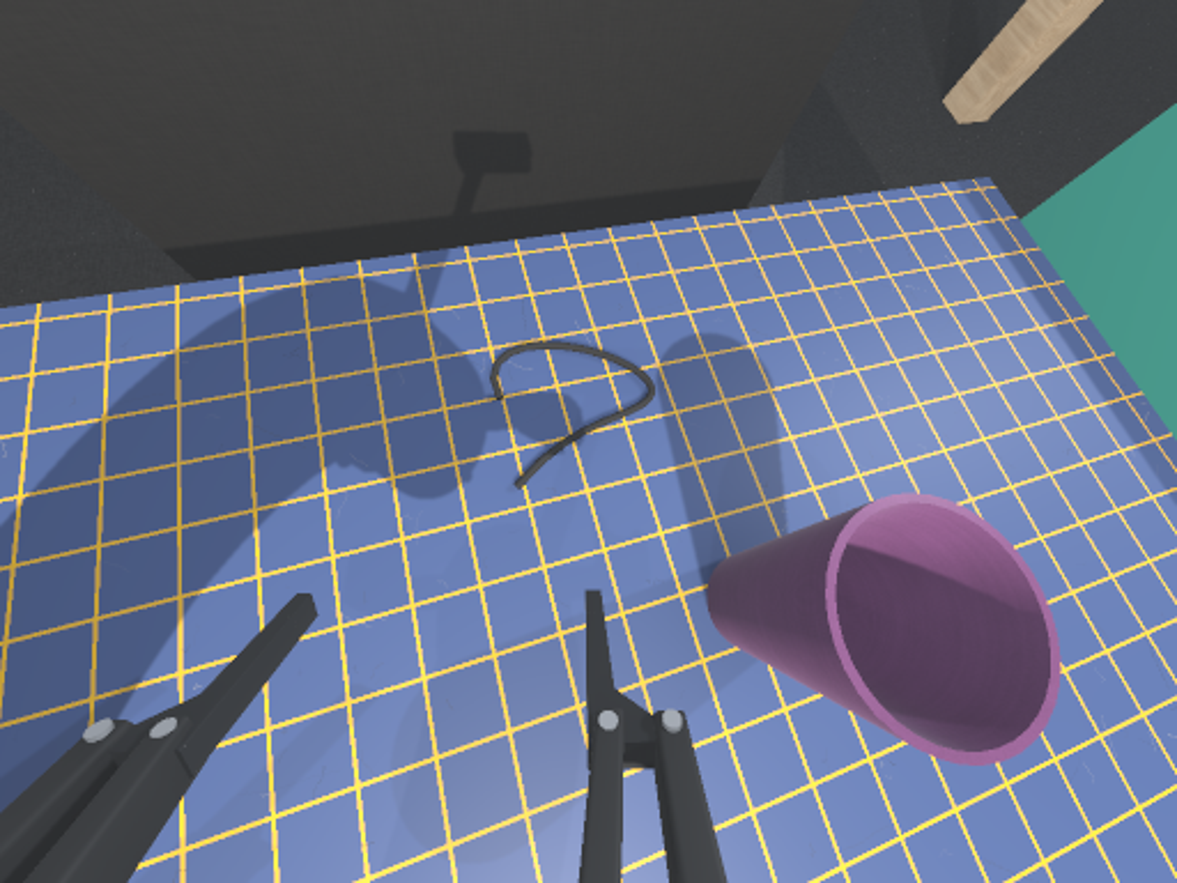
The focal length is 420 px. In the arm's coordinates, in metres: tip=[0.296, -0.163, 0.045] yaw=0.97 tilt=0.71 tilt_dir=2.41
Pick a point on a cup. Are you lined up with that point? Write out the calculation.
Cup: pixel (902, 624)
Spot straight below the gripper: (477, 596)
Gap right in the image ≈ 0.171 m
Gap up in the image ≈ -0.011 m
Image right, in the arm's axes = (cos(yaw), sin(yaw)) = (cos(0.97), sin(0.97)) = (0.565, 0.825)
Image up, in the arm's axes = (-sin(yaw), cos(yaw)) = (-0.825, 0.565)
Move = gap right · image right + gap up · image up = 0.171 · (0.565, 0.825) + (-0.011) · (-0.825, 0.565) = (0.106, 0.135) m
Goal = tip + move = (0.296, -0.163) + (0.106, 0.135) = (0.402, -0.028) m
Distance to move = √(0.106² + 0.135²) = 0.172 m
Lined up (within 0.02 m)? 0.172 ≥ 0.02, so no
